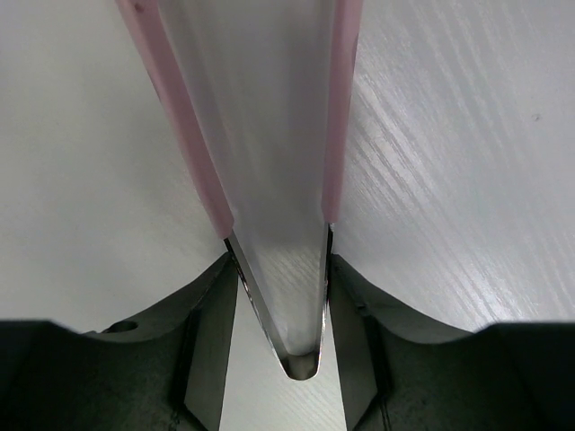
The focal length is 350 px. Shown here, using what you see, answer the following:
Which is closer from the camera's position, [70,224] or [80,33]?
[80,33]

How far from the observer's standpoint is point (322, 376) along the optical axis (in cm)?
17.9

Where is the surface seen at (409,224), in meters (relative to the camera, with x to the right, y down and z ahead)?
(0.049, 0.002, 0.142)

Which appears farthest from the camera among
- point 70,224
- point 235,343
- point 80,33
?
point 235,343

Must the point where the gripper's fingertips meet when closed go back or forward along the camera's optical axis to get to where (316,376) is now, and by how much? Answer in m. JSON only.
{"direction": "forward", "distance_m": 0.030}

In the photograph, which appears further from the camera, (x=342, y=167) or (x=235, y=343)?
(x=235, y=343)

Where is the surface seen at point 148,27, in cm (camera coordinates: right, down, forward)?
(-4.6, -6.3, 11.4)

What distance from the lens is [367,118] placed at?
12.6 centimetres

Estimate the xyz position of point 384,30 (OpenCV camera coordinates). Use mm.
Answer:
(31, -62, 114)

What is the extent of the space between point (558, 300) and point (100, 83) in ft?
0.69

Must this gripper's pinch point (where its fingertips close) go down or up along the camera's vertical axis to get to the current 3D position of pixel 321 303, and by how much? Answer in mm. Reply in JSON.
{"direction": "down", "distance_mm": 19}

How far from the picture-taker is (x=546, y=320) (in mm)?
161

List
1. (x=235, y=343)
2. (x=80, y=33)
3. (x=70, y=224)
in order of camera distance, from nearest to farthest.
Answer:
(x=80, y=33) < (x=70, y=224) < (x=235, y=343)

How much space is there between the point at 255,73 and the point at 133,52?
0.04 m

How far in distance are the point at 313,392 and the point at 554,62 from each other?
17.7 centimetres

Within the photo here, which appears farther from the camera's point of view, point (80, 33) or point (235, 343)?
point (235, 343)

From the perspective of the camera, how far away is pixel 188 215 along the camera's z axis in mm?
143

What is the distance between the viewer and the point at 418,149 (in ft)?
0.43

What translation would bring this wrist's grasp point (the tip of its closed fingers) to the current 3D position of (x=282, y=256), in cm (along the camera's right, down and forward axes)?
(-0.1, -0.3, 0.1)

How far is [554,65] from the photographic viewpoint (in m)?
0.12

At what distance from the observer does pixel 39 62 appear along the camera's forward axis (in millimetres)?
120

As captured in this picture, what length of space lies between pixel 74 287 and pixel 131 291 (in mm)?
27

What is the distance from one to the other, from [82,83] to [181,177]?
0.05 metres

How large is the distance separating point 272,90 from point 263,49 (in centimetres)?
1.3

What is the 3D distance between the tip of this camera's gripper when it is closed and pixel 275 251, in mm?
6

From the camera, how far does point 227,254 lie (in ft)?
0.47

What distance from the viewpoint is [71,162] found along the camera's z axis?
135mm
